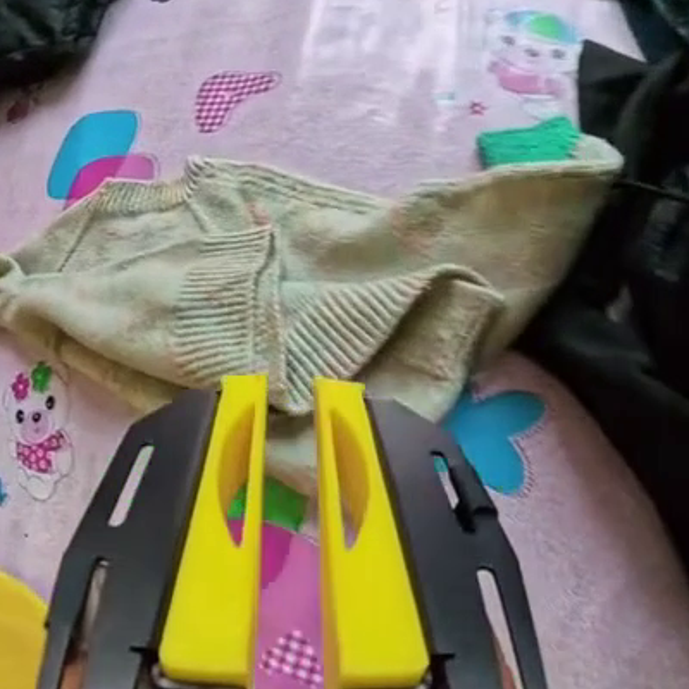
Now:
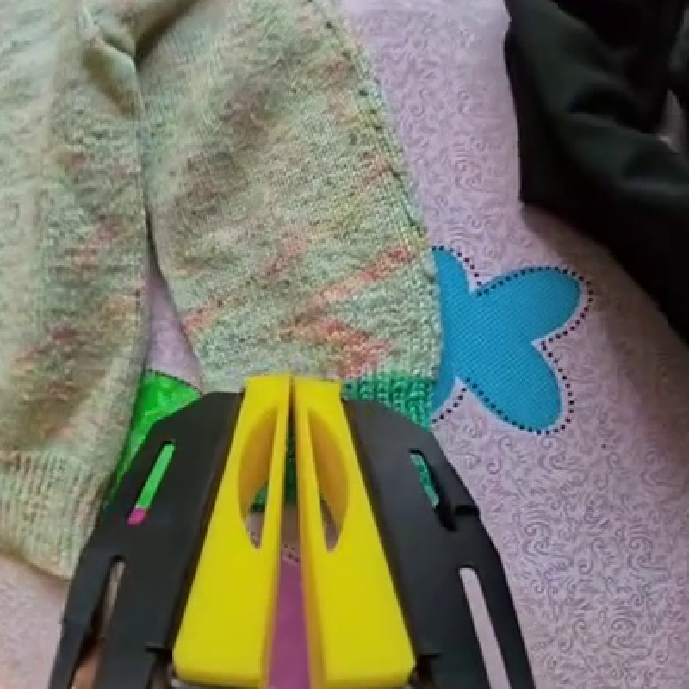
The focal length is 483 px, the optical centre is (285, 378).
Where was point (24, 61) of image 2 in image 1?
[165, 195]
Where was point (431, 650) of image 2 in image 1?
on the gripper
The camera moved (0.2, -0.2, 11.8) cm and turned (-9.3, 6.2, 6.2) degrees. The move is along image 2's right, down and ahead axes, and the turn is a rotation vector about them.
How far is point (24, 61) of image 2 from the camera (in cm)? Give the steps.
In image 1: (165, 195)
Lens distortion: too large to triangulate
Estimated depth ≈ 26.8 cm
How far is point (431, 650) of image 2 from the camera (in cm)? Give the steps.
In image 1: it moves with the camera, so can't triangulate
Estimated depth ≈ 6.1 cm
